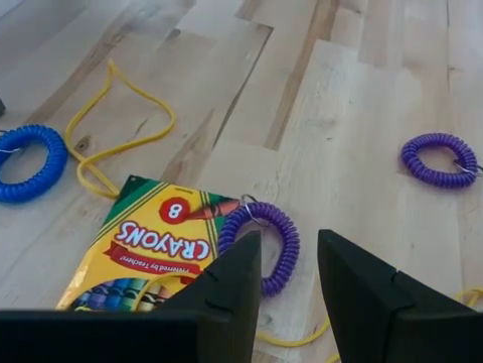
Q1. how much to nudge the hand left or right for the crayon box seen at x=154, y=247
A1. 2.7 inches to the left

Q2. In the gripper's own coordinates, how far up or down is the crayon box seen at x=154, y=247 from its approach axis?
A2. 1.4 inches down

Q3. In the direction the gripper is pointing, how far off is the crayon box seen at x=154, y=247?
A3. 2.2 inches

